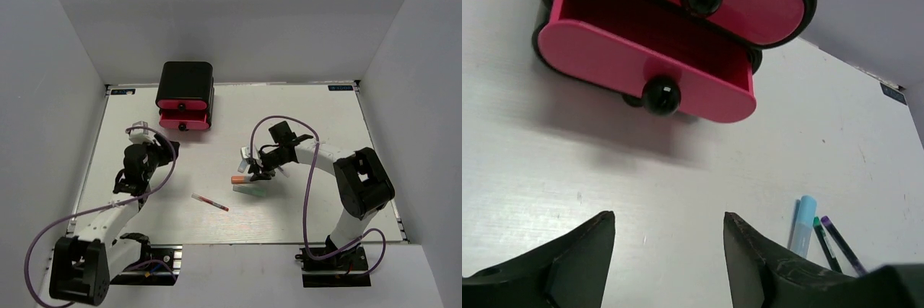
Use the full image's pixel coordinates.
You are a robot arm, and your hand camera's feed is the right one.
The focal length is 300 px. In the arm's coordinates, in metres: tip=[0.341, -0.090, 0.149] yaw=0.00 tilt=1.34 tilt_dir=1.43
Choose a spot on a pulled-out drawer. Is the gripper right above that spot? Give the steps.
Pulled-out drawer: pixel (632, 52)
Spot straight below the gripper: (592, 259)
Offset right in the picture ≈ -0.019 m (measured in the arm's xy plane; from this camera angle, the point appears right of the landing spot)
Offset up in the picture ≈ 0.124 m
Picture right, in the arm's axes = (cos(yaw), sin(yaw)) = (cos(0.00), sin(0.00)) = (1.000, 0.000)
Picture up, in the arm's axes = (-sin(yaw), cos(yaw)) = (0.000, 1.000)
Move = offset right × picture right + offset up × picture up = -0.019 × (1.000, 0.000) + 0.124 × (0.000, 1.000) = (-0.019, 0.124) m
Goal = tip + move = (0.341, -0.090) + (-0.019, 0.124) = (0.322, 0.034) m
Distance to move = √((-0.019)² + 0.124²) = 0.125 m
Lined up (within 0.02 m)? 0.125 ≥ 0.02, so no
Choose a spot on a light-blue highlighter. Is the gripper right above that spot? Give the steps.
Light-blue highlighter: pixel (806, 220)
Spot straight below the gripper: (592, 259)
Offset right in the picture ≈ 0.263 m
Offset up in the picture ≈ 0.070 m
Picture right, in the arm's axes = (cos(yaw), sin(yaw)) = (cos(0.00), sin(0.00)) = (1.000, 0.000)
Picture up, in the arm's axes = (-sin(yaw), cos(yaw)) = (0.000, 1.000)
Move = offset right × picture right + offset up × picture up = 0.263 × (1.000, 0.000) + 0.070 × (0.000, 1.000) = (0.263, 0.070) m
Goal = tip + move = (0.341, -0.090) + (0.263, 0.070) = (0.604, -0.020) m
Distance to move = √(0.263² + 0.070²) = 0.272 m
Lined up (within 0.02 m)? 0.272 ≥ 0.02, so no
